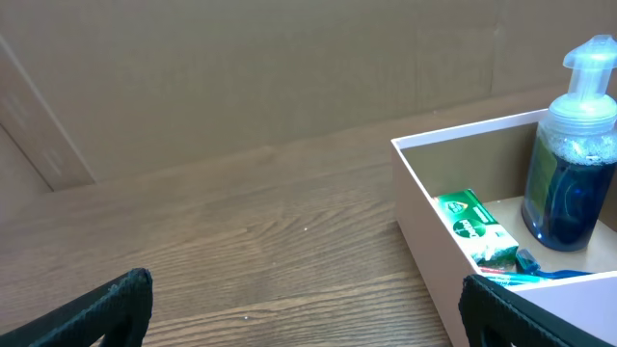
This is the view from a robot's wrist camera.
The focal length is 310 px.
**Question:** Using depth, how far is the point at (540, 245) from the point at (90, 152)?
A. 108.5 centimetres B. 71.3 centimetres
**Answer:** B

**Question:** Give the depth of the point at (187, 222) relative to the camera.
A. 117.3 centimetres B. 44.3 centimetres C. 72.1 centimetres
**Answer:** B

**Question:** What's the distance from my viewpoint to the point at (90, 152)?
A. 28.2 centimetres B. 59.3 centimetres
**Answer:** B

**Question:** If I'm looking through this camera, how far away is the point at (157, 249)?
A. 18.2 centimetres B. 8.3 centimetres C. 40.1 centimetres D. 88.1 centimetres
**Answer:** C

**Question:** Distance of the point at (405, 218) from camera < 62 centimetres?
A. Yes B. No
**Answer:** A

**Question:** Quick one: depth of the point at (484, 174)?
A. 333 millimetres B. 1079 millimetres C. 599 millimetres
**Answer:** A

